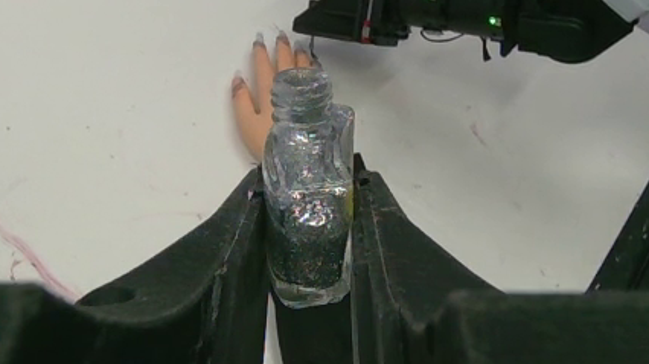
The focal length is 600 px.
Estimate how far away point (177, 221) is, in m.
0.454
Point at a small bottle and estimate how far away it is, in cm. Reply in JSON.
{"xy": [306, 172], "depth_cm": 11.9}
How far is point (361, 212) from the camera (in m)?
0.116
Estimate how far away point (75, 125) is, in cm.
49.1
